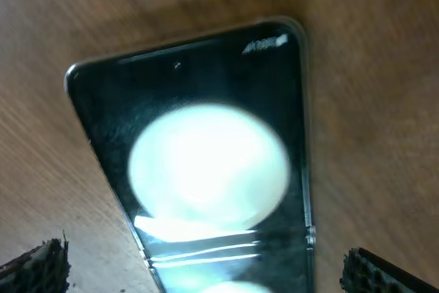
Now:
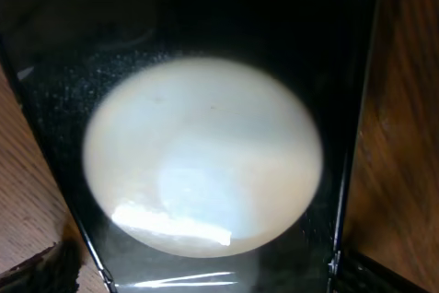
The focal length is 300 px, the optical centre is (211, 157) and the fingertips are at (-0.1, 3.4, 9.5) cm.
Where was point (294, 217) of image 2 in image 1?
[274, 204]
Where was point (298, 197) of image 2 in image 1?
[275, 190]
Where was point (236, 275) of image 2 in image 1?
[240, 249]
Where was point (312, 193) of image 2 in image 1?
[284, 186]
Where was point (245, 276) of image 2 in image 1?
[246, 250]
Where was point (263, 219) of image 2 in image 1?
[253, 206]
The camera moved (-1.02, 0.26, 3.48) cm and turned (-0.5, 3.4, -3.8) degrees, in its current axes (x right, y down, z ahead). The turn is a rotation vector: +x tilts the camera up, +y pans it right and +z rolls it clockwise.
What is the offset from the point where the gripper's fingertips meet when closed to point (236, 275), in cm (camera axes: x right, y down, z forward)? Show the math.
In image 1: (240, 249)
Lens distortion: small
With the camera's turn undone = (240, 249) rotated by (0.5, -3.4, 3.8) degrees = (216, 247)
Parallax in y = 247 - 275 = -28 px
Pixels from centre = 247 - 157 = 90 px
Depth = (focal length * move down - pixels from centre * move ahead) / parallax = (300 * 0.26 - 90 * 3.48) / (-28) = (78 - 313.2) / (-28) = -235.2 / (-28) = 8.4 cm
Right of the camera = (x - centre x) * depth / focal length = (236 - 211) * 8.4 / 300 = 0.7 cm
Down from the camera = (y - centre y) * depth / focal length = (275 - 157) * 8.4 / 300 = 3.3 cm
Offset = (right, down, depth) - fingertips = (0.7, 3.3, 8.4) - (-0.1, 3.4, 9.5) = (0.8, -0.1, -1.1) cm
Between the fingers? yes
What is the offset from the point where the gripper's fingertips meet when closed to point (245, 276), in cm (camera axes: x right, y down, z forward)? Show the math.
In image 1: (246, 250)
Lens distortion: small
With the camera's turn undone = (246, 250) rotated by (0.5, -3.4, 3.8) degrees = (222, 248)
Parallax in y = 248 - 276 = -28 px
Pixels from centre = 248 - 157 = 91 px
Depth = (focal length * move down - pixels from centre * move ahead) / parallax = (300 * 0.26 - 91 * 3.48) / (-28) = (78 - 316.68) / (-28) = -238.68 / (-28) = 8.5 cm
Right of the camera = (x - centre x) * depth / focal length = (245 - 211) * 8.5 / 300 = 1.0 cm
Down from the camera = (y - centre y) * depth / focal length = (276 - 157) * 8.5 / 300 = 3.4 cm
Offset = (right, down, depth) - fingertips = (1.0, 3.4, 8.5) - (-0.1, 3.4, 9.5) = (1.1, 0.0, -1.0) cm
Between the fingers? yes
